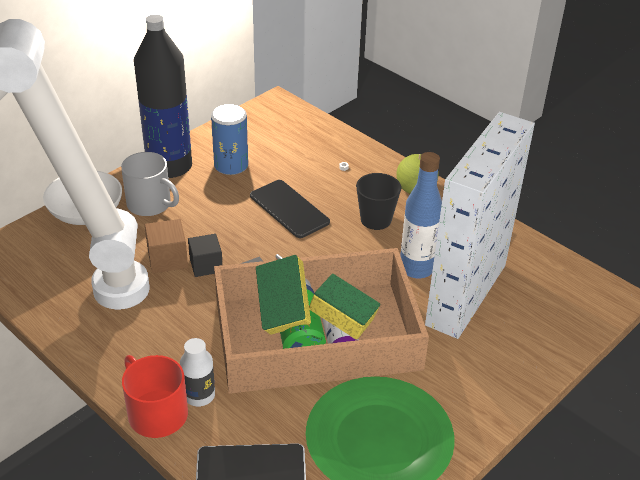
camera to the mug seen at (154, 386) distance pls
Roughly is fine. Its depth is about 5 feet.
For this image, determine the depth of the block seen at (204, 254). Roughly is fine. Estimated at 5 feet.
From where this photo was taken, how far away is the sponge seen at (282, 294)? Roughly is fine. It's 5 feet away.
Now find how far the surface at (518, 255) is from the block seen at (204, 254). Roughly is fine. Close to 2 feet.
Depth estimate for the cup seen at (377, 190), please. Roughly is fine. Estimated at 6 feet.
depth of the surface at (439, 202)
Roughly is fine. Depth: 5 feet.
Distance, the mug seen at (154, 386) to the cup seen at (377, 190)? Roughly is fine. Roughly 2 feet.
